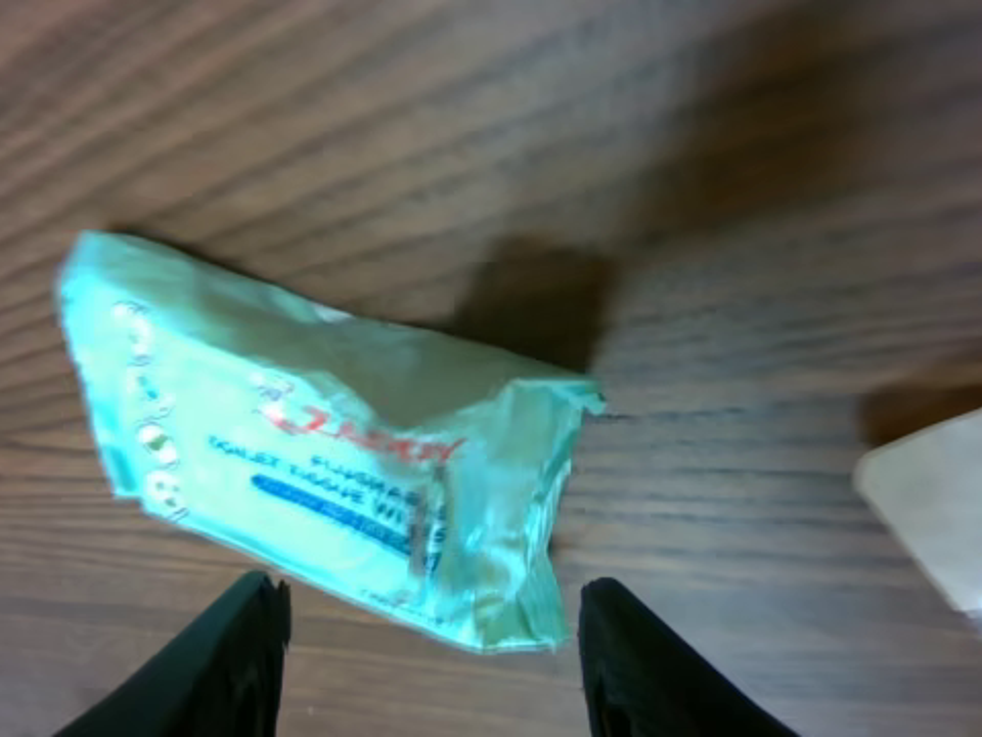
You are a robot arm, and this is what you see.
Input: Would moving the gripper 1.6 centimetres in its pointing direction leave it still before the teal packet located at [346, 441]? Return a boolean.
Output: true
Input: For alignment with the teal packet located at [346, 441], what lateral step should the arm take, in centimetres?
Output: Maybe 1.9 centimetres to the left.
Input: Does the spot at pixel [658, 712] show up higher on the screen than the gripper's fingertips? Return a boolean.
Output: False.
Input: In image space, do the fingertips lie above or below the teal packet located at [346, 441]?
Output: The fingertips appear below the teal packet located at [346, 441] in the image.
